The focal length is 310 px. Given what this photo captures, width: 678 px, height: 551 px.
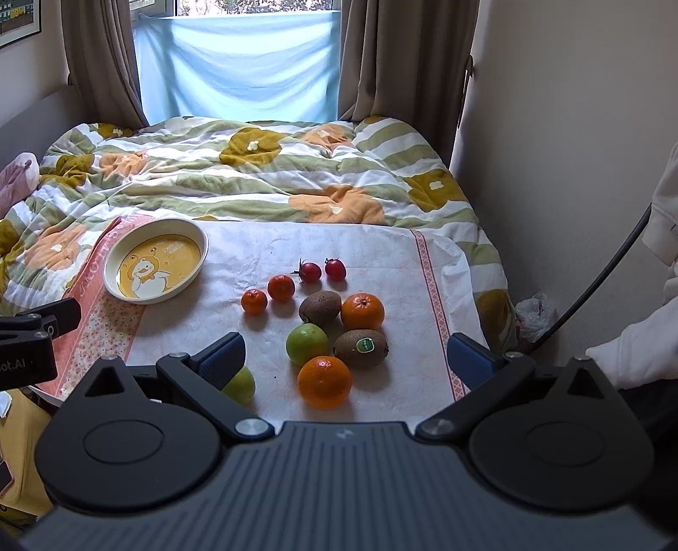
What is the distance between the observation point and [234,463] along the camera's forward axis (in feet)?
0.150

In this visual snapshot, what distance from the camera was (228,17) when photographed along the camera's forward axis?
117.2 cm

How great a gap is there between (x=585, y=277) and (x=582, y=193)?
0.228 meters

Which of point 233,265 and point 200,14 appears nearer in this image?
point 233,265

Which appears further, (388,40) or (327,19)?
(327,19)

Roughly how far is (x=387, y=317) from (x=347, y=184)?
655 millimetres

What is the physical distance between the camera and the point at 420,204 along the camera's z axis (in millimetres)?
979

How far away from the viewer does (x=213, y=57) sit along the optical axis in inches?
51.91

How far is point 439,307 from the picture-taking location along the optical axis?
472mm

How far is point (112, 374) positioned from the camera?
70 mm

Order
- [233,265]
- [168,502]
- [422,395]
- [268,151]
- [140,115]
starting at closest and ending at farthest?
1. [168,502]
2. [422,395]
3. [233,265]
4. [268,151]
5. [140,115]

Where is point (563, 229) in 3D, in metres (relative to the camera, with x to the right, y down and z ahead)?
(0.643, -0.092, 0.758)

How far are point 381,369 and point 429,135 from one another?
1.417m

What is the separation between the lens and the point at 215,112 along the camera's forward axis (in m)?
1.521

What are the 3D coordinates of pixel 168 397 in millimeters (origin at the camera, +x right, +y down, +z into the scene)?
(-53, 41, 78)

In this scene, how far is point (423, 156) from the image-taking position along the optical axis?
1160 mm

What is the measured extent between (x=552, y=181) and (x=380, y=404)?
0.856m

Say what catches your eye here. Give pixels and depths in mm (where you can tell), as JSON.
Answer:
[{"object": "white cloth", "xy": [382, 254], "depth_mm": 550}, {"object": "blue sheet", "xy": [237, 68], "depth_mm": 1382}, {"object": "green apple", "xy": [242, 384]}, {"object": "sticker-bearing kiwi", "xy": [360, 348], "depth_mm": 373}, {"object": "large orange", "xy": [324, 382], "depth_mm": 326}, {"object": "shallow bowl", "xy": [127, 293], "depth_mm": 426}]
